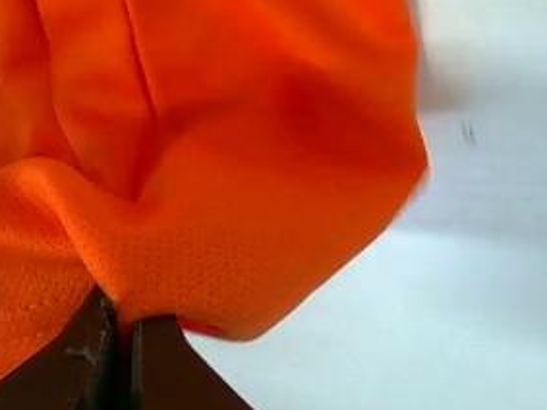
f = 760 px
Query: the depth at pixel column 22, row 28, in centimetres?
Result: 21.7 cm
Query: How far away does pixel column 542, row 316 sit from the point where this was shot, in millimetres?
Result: 219 mm
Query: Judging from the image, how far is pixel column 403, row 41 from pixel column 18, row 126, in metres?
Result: 0.117 m
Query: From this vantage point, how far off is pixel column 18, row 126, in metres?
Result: 0.228 m
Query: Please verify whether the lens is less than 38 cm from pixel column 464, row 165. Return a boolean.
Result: True
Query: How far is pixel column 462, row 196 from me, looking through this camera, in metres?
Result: 0.213 m
